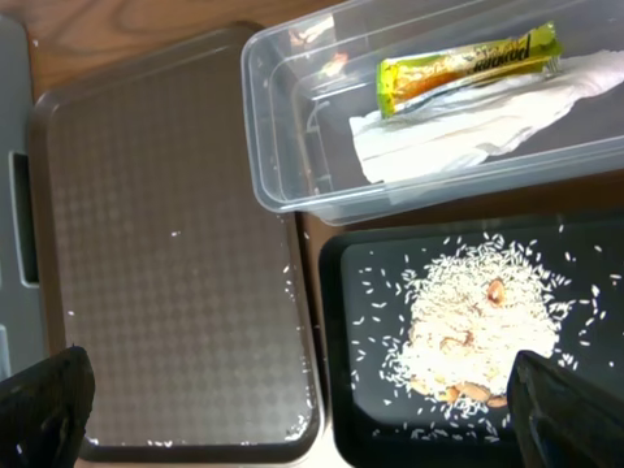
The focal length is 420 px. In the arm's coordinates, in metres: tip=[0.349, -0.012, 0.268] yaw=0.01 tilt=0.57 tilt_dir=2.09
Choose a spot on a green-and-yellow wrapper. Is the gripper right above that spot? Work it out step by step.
Green-and-yellow wrapper: at (468, 68)
Spot straight below the gripper: (395, 292)
Gap right in the image ≈ 0.060 m
Gap up in the image ≈ 0.172 m
Image right, in the arm's axes = (cos(yaw), sin(yaw)) = (cos(0.01), sin(0.01)) = (1.000, 0.010)
Image up, in the arm's axes = (-sin(yaw), cos(yaw)) = (-0.010, 1.000)
Move = gap right × image right + gap up × image up = 0.060 × (1.000, 0.010) + 0.172 × (-0.010, 1.000) = (0.058, 0.173) m
Target = tip + move = (0.349, -0.012) + (0.058, 0.173) = (0.407, 0.161) m
Length of the move = √(0.058² + 0.173²) = 0.182 m
Lined up (within 0.02 m)? 0.182 ≥ 0.02, so no
